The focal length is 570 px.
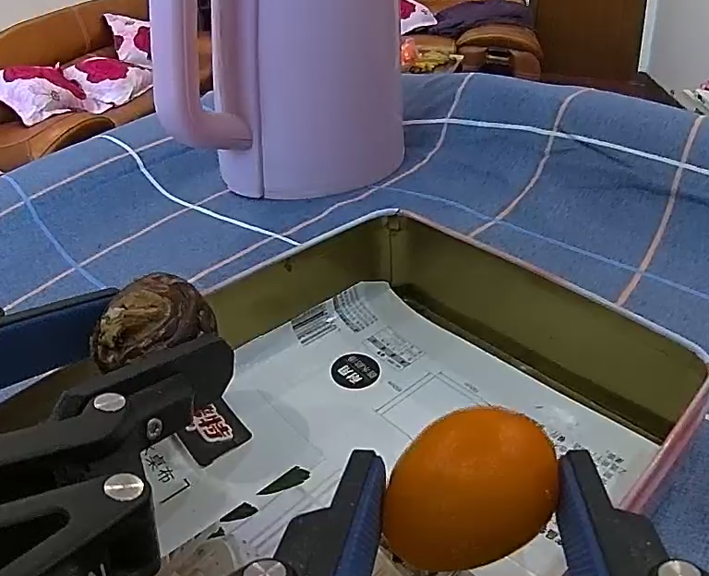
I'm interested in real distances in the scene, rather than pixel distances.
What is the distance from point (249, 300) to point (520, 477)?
0.430 feet

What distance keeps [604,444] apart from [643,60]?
14.442 feet

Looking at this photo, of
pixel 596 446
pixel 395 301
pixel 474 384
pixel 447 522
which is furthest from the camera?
pixel 395 301

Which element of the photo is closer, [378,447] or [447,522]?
[447,522]

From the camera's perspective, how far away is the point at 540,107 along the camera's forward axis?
14.21 inches

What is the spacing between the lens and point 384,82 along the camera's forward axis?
35.7 centimetres

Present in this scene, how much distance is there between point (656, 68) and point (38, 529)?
432.6 centimetres

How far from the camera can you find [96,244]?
1.089 feet

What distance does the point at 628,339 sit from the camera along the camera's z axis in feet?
0.547

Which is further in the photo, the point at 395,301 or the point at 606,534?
the point at 395,301

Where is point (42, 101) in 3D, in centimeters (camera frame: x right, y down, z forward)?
(-122.7, -71.0, 185.9)

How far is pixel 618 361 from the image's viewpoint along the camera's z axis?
0.175m

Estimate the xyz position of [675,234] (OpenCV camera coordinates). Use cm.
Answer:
(17.8, -3.2, 28.2)

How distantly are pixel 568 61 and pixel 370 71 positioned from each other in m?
4.077

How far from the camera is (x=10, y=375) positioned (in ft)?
0.439

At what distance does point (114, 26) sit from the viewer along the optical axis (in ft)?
8.631

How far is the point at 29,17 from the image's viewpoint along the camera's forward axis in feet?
8.262

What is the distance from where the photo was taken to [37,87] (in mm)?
1871

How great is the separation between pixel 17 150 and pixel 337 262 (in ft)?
6.262

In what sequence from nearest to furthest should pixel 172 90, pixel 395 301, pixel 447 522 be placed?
1. pixel 447 522
2. pixel 395 301
3. pixel 172 90

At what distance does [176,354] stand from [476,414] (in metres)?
0.073

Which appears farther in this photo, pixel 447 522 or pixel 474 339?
pixel 474 339

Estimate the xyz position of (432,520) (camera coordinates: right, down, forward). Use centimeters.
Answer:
(1.4, 4.4, 10.2)
